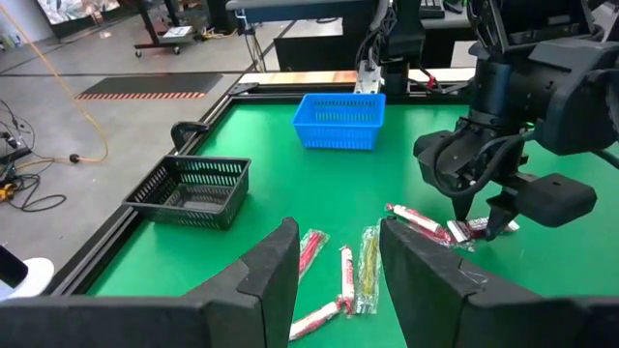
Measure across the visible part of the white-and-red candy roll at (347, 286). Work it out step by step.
Real span ≈ 8.1 cm
Endpoints: (347, 245), (348, 314)
Span in the image = sqrt((348 - 347)^2 + (314 - 245)^2) = 69 px
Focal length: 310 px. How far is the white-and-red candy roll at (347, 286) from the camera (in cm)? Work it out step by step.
Depth = focal length * real span / span in the image = 310 * 8.1 / 69 = 36.4 cm
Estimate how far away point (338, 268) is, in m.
0.37
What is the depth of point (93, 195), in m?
1.94
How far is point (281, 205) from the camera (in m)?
0.46
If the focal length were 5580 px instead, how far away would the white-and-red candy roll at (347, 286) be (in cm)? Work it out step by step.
Depth = focal length * real span / span in the image = 5580 * 8.1 / 69 = 655.0 cm
